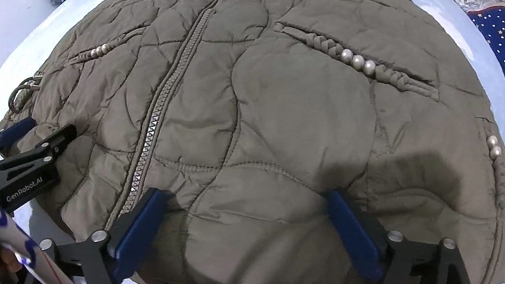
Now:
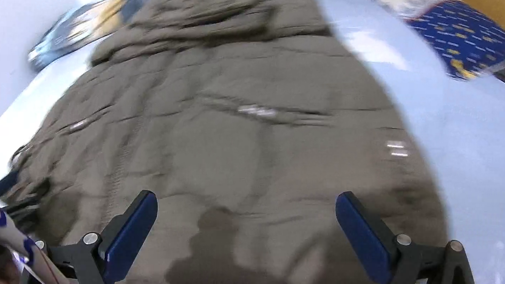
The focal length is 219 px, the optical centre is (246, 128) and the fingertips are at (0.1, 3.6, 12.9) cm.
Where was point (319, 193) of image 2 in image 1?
[435, 184]
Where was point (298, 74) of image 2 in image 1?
[392, 30]
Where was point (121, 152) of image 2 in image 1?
[158, 88]
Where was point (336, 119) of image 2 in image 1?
[440, 93]
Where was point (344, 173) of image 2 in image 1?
[457, 163]
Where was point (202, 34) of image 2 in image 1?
out of view
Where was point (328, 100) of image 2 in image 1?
[430, 68]
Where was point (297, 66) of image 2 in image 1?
[387, 21]
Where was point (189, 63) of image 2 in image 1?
out of view
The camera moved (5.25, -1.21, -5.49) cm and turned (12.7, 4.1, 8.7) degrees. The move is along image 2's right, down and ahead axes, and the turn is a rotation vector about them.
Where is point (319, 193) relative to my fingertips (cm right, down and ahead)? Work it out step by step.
In image 1: (435, 184)
Lens distortion: too large to triangulate
Depth by eye ~ 14.0 cm
Right of the camera ~ 5.1 cm
Down from the camera ~ 4.5 cm
From the fingertips = (right, down, depth) - fingertips = (5.1, 4.5, 14.0) - (0.1, 3.6, 12.9) = (5.0, 0.9, 1.1) cm
Is that point where the fingertips would close? maybe
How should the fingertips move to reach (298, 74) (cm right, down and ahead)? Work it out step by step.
In image 1: (392, 30)
Lens distortion: too large to triangulate
Depth by eye ~ 23.3 cm
Right of the camera ~ 5.8 cm
Down from the camera ~ -6.0 cm
From the fingertips = (right, down, depth) - fingertips = (5.8, -6.0, 23.3) - (0.1, 3.6, 12.9) = (5.7, -9.6, 10.4) cm
Is that point where the fingertips would close? no
